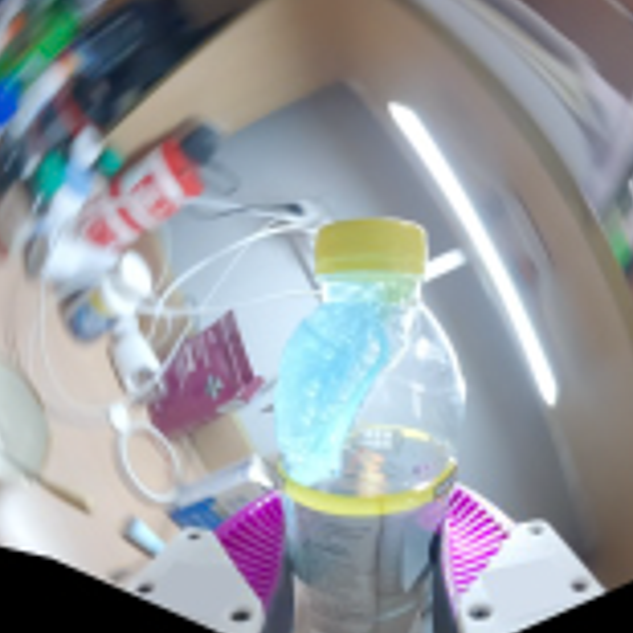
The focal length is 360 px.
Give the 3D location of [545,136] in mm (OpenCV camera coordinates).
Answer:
(154, -131, 188)

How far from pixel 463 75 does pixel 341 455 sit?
0.914 ft

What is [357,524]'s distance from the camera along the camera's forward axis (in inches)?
3.13

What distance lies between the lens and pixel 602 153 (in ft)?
0.64

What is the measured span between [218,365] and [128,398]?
12.7 centimetres

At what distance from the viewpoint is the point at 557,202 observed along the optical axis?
0.20 meters

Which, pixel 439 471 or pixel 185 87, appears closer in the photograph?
pixel 439 471

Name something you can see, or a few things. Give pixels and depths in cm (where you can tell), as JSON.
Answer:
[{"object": "dark reddish packet", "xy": [198, 385], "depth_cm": 41.2}, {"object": "yellow cap", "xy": [369, 251]}, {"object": "clear plastic bottle", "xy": [373, 414]}]

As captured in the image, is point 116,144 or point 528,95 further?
point 116,144

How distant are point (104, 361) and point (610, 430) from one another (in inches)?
22.44

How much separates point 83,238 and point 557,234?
0.52 meters

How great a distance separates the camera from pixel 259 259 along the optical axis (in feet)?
2.00

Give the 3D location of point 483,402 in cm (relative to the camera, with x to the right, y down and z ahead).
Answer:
(28.1, 14.5, 54.7)

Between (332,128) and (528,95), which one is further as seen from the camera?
(332,128)

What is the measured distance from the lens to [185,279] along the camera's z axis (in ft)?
1.98

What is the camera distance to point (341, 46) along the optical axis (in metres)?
0.40

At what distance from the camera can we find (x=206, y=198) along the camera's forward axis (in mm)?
601

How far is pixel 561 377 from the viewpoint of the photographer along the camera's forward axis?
1.033 ft
